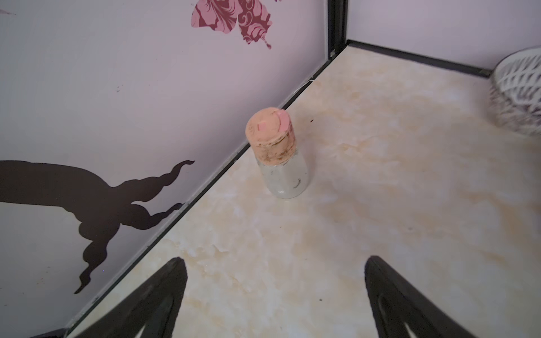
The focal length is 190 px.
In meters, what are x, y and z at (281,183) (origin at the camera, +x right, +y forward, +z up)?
(0.011, 0.235, -0.024)

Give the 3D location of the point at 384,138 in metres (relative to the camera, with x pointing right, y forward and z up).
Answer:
(0.161, 0.271, 0.034)

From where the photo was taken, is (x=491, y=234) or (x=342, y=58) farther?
(x=342, y=58)

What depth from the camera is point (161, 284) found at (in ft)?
0.241

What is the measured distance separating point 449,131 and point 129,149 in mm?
433

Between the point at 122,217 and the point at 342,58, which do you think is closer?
the point at 122,217

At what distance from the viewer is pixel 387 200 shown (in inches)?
9.07

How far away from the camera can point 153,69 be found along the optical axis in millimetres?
234

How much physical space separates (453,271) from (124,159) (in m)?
0.403

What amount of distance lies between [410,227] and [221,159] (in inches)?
12.16

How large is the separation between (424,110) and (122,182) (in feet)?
1.472

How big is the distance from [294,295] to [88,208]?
0.949 feet

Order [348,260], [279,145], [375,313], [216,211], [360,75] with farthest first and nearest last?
[360,75]
[216,211]
[348,260]
[279,145]
[375,313]

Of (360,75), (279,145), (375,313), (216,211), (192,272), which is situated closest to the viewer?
(375,313)

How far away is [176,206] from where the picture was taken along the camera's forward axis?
34.5cm

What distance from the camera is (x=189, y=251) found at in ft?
0.876

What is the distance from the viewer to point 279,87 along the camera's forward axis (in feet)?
1.281

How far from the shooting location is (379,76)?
1.090ft

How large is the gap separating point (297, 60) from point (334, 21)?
0.118 meters

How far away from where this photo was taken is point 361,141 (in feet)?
0.913

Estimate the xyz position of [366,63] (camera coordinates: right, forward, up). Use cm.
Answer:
(17.8, 35.7, 17.7)

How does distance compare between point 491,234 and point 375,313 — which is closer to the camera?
point 375,313

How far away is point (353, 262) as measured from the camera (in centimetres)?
20.8
